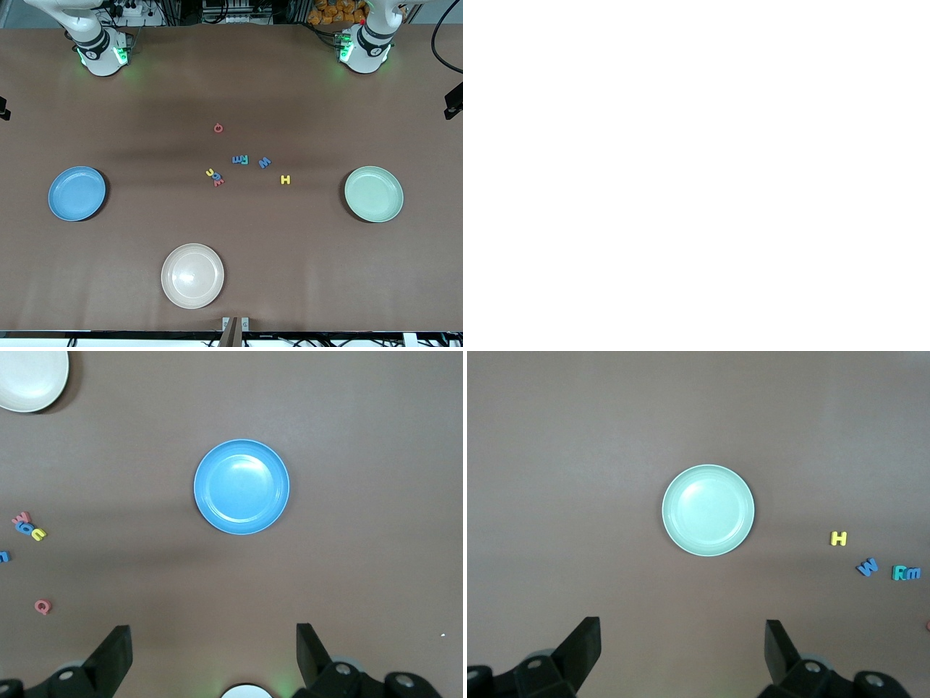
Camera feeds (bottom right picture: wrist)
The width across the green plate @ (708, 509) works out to 201 mm.
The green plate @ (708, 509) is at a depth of 624 mm.
